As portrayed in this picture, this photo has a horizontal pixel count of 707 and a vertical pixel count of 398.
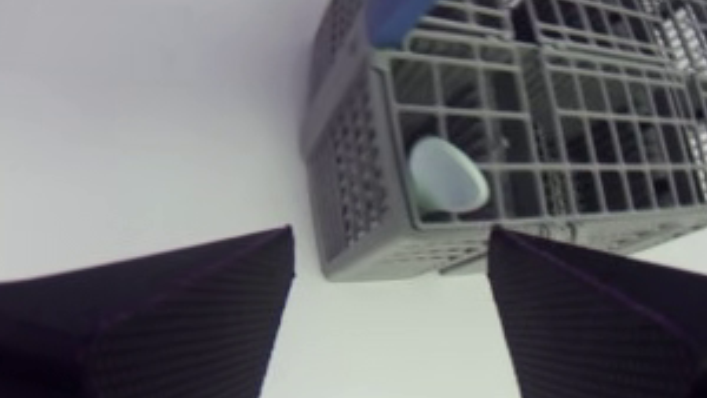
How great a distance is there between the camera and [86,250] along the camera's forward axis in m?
0.235

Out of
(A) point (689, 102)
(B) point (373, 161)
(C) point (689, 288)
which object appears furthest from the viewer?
(A) point (689, 102)

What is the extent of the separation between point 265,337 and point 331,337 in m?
0.146

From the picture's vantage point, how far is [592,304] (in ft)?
0.230

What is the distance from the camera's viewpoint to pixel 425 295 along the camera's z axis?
0.279m

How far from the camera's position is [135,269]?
83 millimetres

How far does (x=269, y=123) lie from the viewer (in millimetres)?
281

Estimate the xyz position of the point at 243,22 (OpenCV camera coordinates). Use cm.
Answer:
(-6.5, -10.0, 29.3)

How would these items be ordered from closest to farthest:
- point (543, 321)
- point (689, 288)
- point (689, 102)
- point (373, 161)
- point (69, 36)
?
point (689, 288)
point (543, 321)
point (373, 161)
point (689, 102)
point (69, 36)

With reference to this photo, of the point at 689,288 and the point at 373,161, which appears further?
the point at 373,161

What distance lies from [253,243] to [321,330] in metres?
0.162

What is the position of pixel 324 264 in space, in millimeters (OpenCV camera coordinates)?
(-14, 32, 260)

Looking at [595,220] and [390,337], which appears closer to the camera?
[595,220]

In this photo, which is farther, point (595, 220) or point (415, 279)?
point (415, 279)

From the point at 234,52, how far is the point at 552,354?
0.249 m

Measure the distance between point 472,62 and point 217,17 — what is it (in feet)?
0.560

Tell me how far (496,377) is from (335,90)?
17.8cm

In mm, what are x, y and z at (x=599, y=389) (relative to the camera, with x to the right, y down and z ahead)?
(34, 29, 68)

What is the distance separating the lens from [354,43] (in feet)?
0.600

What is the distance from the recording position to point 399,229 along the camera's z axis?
165mm

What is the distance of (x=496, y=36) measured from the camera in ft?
0.605

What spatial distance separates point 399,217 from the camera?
6.45 inches

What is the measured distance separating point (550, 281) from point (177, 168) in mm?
215
